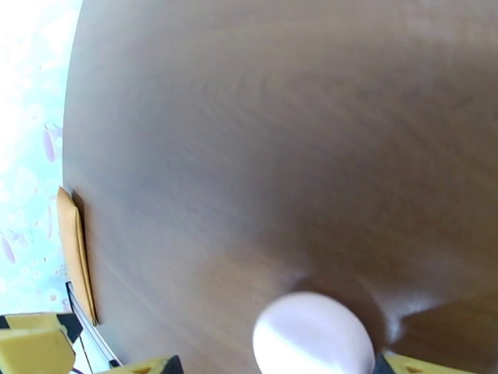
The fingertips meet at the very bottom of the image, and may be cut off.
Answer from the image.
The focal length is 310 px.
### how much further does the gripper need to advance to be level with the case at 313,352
~0.8 centimetres

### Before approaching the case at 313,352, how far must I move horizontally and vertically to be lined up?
right 0.7 centimetres, up 0.1 centimetres

